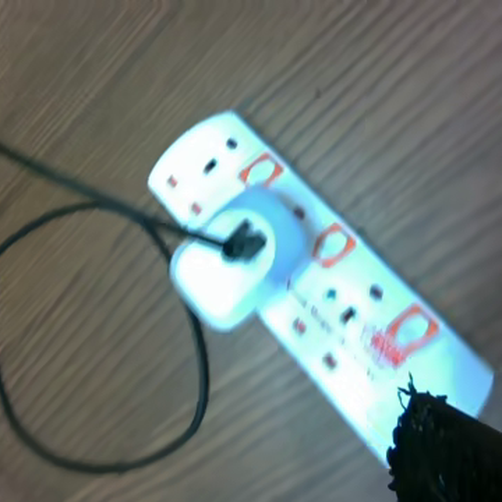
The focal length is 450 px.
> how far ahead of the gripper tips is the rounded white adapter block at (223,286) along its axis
12.0 cm
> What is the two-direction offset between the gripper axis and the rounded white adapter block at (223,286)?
right by 1.8 cm and down by 3.6 cm
